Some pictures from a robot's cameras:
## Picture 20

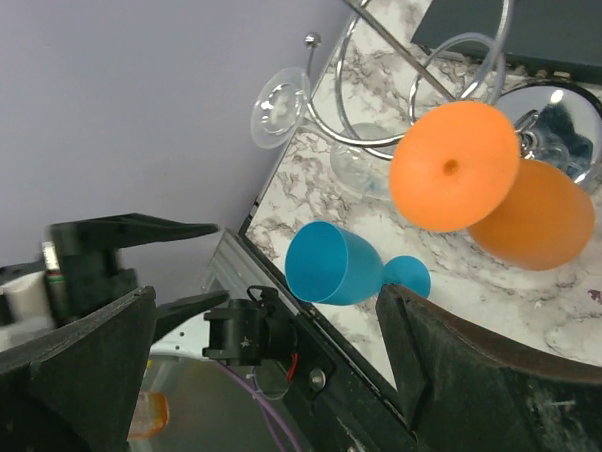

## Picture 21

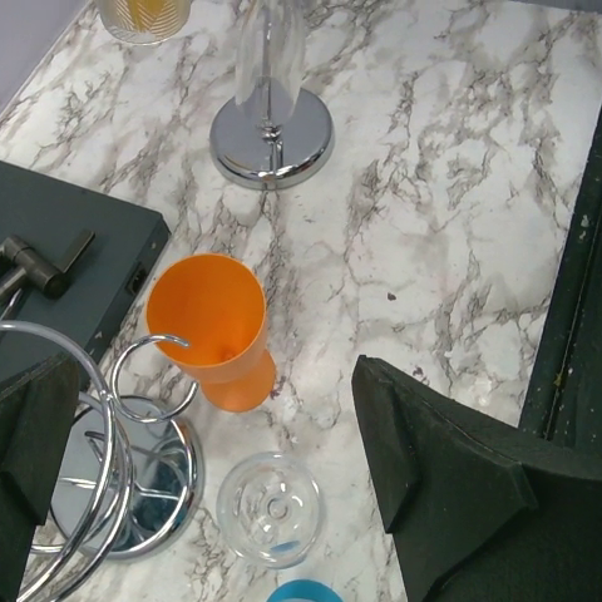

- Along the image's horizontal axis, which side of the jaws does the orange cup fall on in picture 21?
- Left
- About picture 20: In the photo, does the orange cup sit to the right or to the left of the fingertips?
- Right
